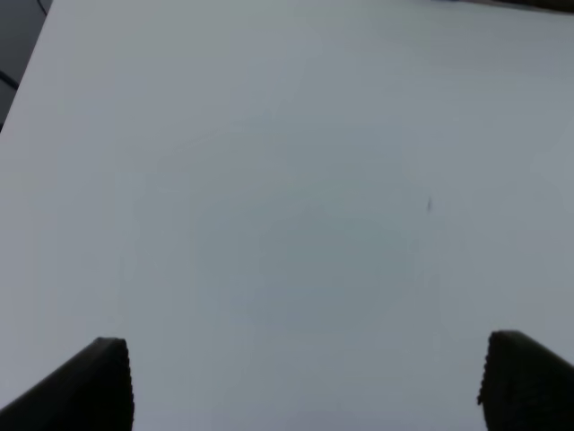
**Question:** Depth of the spot at pixel (399, 23) from the viewer in centimetres?
**Answer:** Approximately 49.7 cm.

**Question:** Depth of the spot at pixel (430, 312) from the viewer in centimetres?
**Answer:** Approximately 39.6 cm.

**Question:** Depth of the spot at pixel (148, 371) from the viewer in centimetres?
**Answer:** Approximately 37.1 cm.

